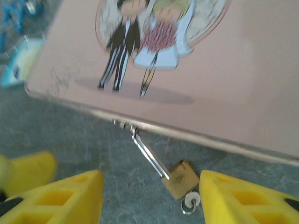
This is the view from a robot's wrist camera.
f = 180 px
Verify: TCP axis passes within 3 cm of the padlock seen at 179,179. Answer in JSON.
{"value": false}
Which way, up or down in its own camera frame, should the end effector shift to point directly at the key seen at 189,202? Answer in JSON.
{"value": "down"}
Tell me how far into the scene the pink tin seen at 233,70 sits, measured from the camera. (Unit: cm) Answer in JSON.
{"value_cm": 11.2}
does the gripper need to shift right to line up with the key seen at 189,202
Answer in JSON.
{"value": true}
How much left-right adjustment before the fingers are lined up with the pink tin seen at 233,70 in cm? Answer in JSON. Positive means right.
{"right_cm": 5.0}
